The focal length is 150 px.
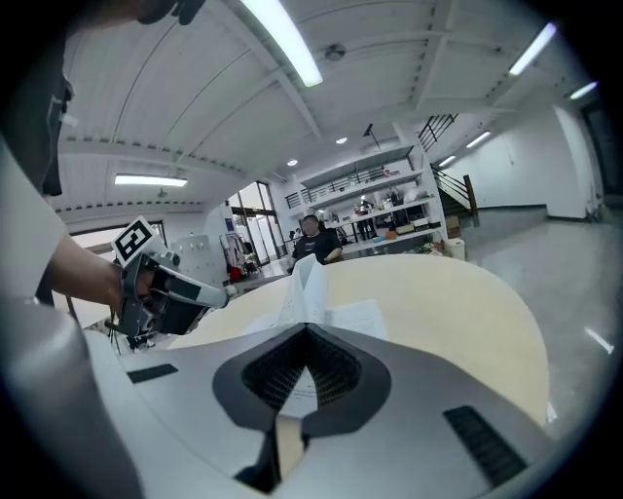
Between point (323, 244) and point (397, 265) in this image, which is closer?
point (397, 265)

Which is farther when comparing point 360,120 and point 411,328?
point 360,120

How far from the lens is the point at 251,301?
619 millimetres

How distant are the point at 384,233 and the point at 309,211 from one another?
124.3 cm

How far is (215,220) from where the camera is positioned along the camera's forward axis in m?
4.060

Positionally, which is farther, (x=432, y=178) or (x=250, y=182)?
(x=250, y=182)

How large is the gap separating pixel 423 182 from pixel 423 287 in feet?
8.004

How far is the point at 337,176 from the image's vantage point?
2327mm

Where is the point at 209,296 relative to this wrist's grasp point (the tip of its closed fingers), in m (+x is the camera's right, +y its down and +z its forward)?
(-0.127, 0.007, 0.064)

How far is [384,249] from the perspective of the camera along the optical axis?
2350mm

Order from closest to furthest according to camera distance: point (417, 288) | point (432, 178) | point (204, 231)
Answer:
point (417, 288)
point (432, 178)
point (204, 231)

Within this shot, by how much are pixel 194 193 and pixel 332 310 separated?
161.30 inches

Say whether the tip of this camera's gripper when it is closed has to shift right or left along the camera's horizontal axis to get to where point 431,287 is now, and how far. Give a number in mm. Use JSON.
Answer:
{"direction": "right", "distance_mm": 300}

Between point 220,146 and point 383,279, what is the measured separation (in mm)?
2873

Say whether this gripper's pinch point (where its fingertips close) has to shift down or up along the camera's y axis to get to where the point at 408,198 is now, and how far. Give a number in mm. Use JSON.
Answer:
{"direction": "up", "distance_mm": 813}

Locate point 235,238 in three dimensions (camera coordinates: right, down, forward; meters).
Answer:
(-2.302, -0.446, 4.261)

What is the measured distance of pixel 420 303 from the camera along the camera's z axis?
0.247 meters

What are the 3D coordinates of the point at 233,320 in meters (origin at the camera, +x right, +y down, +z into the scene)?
(-0.271, 0.242, 0.461)

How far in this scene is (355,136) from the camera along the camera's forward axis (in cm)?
221.1

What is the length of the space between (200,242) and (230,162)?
1.989 m

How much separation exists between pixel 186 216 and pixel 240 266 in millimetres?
2129

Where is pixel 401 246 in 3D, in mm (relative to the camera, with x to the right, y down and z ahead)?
(1598, -112, 2271)

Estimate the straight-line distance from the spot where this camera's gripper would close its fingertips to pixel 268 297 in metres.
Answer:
0.558

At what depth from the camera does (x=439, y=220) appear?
155.3cm

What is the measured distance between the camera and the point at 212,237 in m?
3.882

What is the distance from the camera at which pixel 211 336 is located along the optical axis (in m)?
0.372

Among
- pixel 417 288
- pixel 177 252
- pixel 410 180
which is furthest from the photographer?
pixel 177 252
